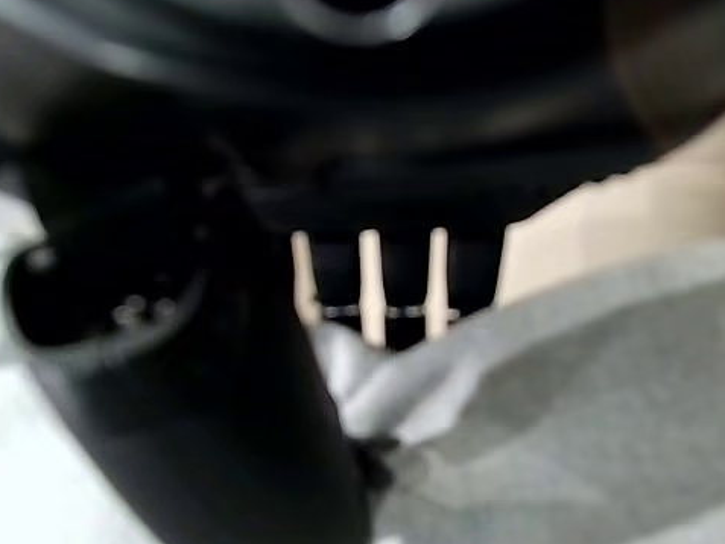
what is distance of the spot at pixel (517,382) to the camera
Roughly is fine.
0.11 meters
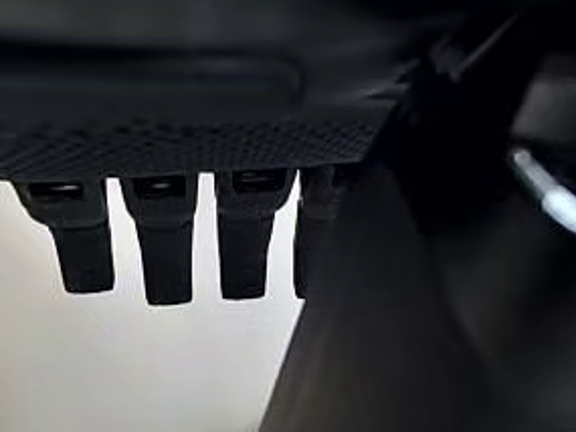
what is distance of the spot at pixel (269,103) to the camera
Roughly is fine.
0.07 meters
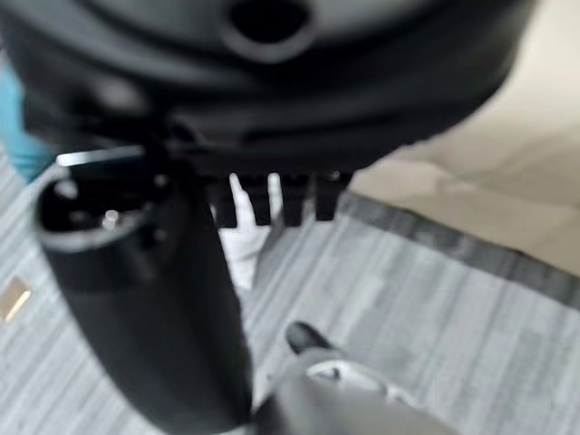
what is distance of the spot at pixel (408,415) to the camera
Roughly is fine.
0.12 meters
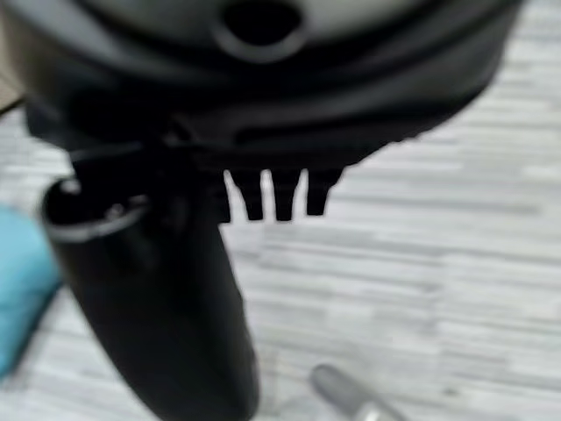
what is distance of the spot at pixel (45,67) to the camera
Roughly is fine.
0.04 meters
